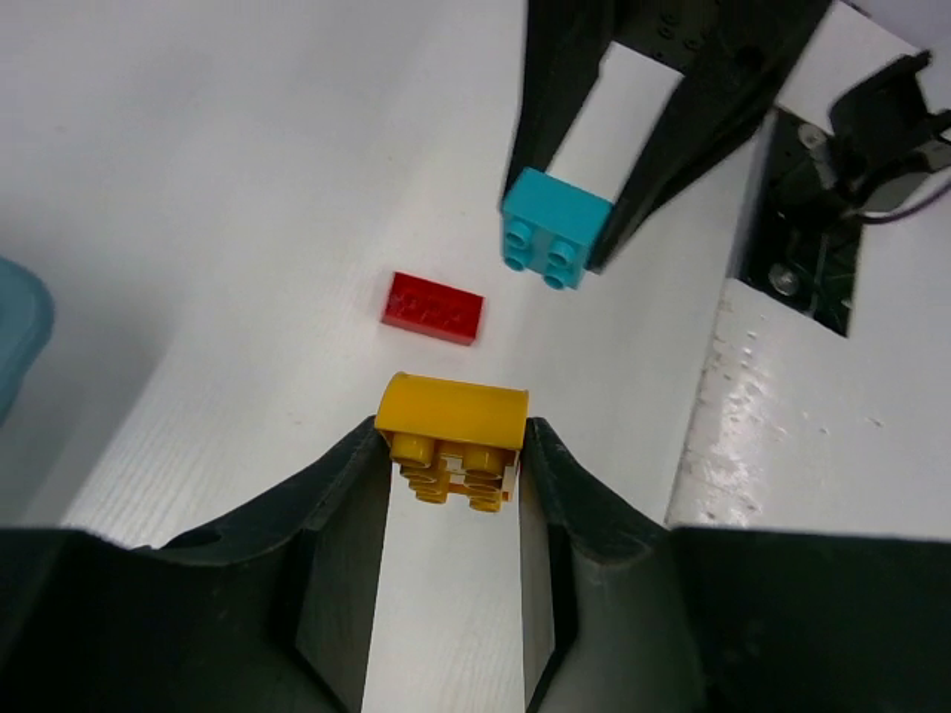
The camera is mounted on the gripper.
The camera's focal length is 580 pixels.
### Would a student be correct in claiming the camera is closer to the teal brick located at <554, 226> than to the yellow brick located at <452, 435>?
no

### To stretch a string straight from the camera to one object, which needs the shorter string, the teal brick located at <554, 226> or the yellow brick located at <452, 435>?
the yellow brick

